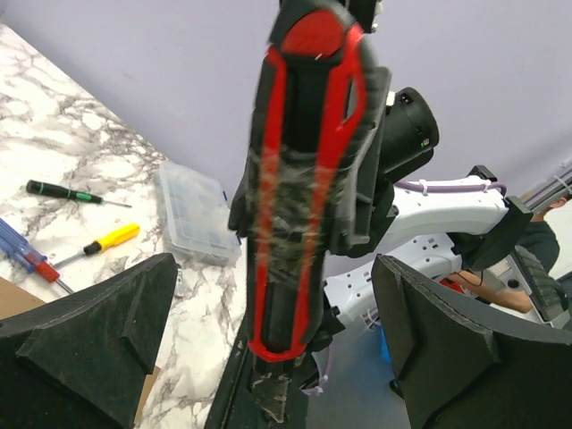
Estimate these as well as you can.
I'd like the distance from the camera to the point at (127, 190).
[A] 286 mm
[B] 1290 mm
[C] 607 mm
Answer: C
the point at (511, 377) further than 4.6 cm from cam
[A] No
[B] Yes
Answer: B
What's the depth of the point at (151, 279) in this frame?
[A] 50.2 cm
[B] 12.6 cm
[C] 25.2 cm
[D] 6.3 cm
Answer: B
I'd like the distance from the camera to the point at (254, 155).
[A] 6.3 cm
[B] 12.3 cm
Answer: B
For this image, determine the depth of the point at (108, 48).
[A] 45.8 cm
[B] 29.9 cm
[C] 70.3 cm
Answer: C
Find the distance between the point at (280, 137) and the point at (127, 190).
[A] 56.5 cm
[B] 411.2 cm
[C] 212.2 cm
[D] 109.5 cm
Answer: A
